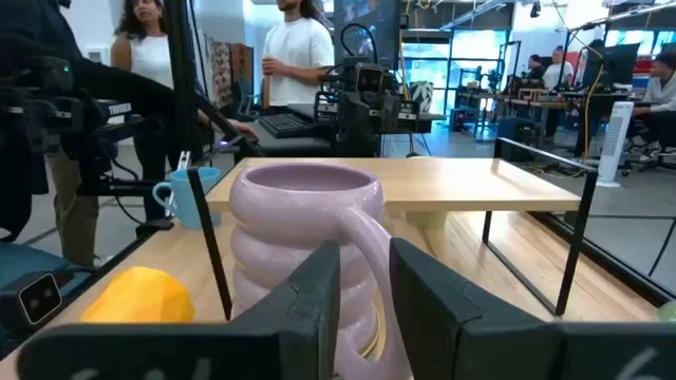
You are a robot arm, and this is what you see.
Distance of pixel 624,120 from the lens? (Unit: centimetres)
357cm
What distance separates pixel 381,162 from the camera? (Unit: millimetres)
514mm
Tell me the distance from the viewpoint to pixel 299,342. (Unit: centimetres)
4cm
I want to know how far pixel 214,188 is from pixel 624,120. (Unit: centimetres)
456cm
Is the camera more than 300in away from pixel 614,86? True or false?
False
